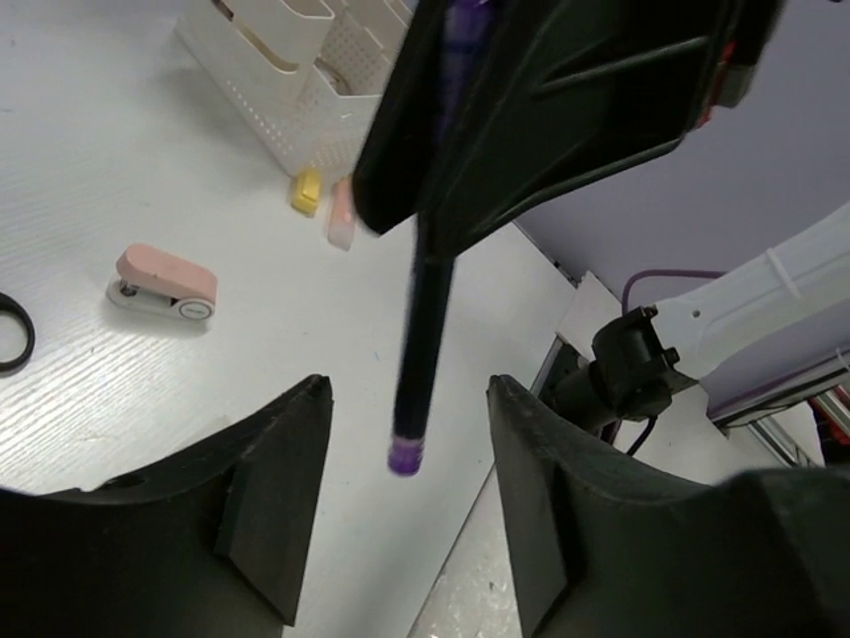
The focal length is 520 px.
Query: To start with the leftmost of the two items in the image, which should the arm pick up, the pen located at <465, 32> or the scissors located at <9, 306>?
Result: the scissors
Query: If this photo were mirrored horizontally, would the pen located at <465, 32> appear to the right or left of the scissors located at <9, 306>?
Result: left
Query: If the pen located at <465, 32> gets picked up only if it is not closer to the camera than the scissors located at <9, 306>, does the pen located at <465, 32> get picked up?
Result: no
